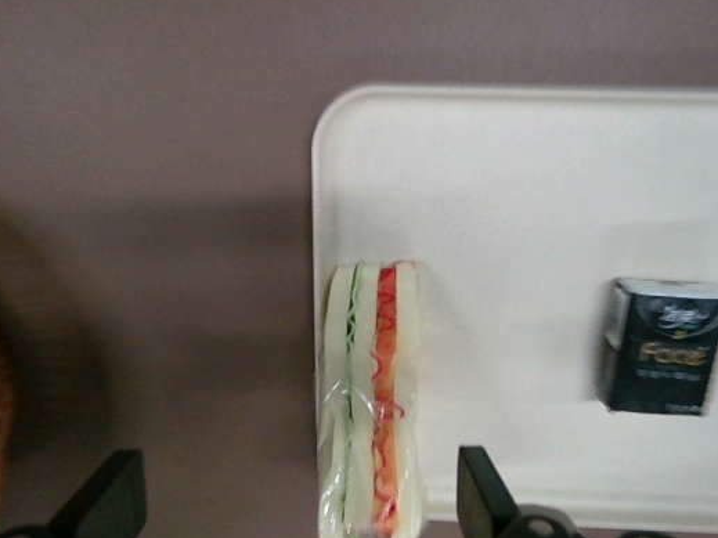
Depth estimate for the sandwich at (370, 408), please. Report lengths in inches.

10.2 inches

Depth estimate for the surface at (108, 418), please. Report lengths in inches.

14.0 inches

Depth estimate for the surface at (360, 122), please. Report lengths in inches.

11.4 inches

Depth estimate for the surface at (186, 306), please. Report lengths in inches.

13.0 inches

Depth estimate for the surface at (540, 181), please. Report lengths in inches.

11.4 inches

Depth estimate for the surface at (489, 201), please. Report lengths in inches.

11.6 inches

